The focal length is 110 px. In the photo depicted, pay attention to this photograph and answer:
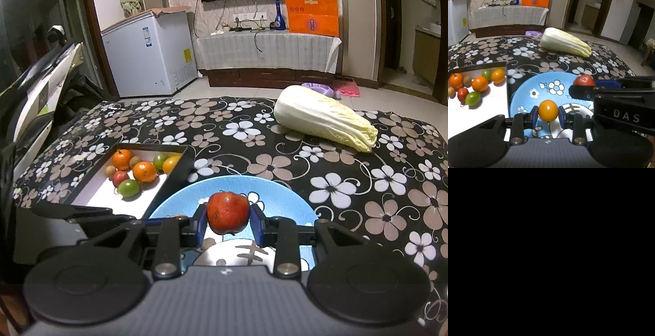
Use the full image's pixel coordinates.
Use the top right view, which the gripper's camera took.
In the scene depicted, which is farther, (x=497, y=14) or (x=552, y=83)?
(x=497, y=14)

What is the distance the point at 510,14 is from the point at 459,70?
1534mm

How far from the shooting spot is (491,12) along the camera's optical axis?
45.62 inches

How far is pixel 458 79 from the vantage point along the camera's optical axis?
191mm

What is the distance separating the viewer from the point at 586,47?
1.293 ft

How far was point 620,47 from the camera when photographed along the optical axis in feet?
7.84

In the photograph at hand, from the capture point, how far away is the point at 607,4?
5.769 feet

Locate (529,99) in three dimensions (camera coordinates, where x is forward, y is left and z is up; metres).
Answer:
(0.217, 0.045, -0.032)

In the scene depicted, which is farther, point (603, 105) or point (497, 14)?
point (497, 14)

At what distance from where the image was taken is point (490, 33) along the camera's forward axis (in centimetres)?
143.3

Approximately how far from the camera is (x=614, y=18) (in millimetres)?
2014

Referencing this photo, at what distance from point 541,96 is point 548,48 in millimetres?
231

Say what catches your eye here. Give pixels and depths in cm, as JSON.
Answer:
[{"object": "white floor", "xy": [494, 108], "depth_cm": 19.5}]

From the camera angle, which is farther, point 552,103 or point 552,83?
point 552,83

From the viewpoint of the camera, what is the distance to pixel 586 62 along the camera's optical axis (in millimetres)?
392

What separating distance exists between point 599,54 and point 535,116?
0.48 metres

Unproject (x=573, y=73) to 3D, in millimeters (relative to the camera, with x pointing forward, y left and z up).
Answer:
(328, -67, 33)

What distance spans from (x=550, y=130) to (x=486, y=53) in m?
0.34
